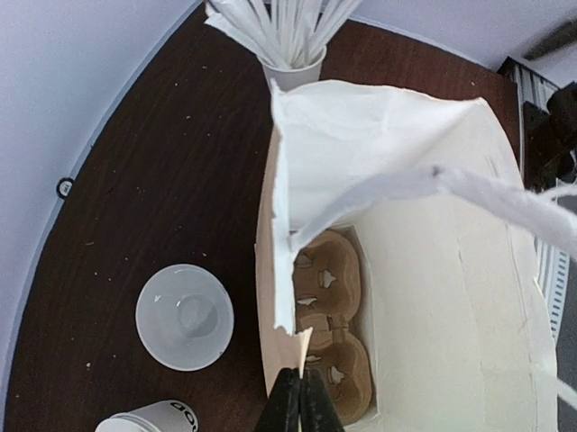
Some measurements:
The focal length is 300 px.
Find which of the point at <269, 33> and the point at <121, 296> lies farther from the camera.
the point at <121, 296>
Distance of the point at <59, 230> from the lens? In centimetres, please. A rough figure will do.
roughly 40cm
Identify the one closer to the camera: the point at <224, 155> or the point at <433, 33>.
the point at <224, 155>
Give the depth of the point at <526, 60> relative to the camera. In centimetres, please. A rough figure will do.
roughly 45cm
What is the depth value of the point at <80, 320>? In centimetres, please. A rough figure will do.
roughly 36cm
